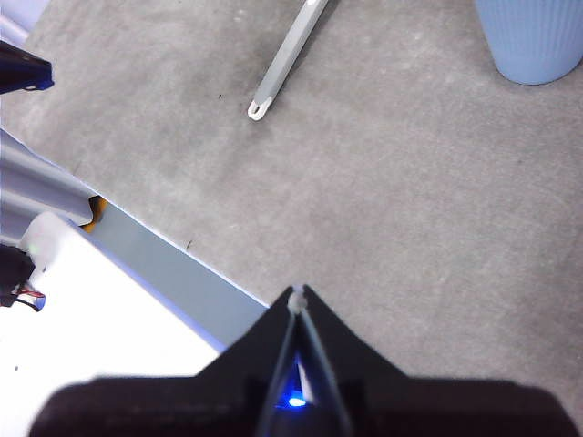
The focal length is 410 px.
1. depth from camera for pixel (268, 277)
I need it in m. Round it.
0.33
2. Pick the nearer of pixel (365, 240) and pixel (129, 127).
pixel (365, 240)
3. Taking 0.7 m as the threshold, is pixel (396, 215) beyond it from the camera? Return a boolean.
False
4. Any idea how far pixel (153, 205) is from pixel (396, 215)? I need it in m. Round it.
0.25
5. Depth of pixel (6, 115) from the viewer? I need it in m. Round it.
0.63
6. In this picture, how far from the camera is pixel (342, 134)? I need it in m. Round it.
0.34
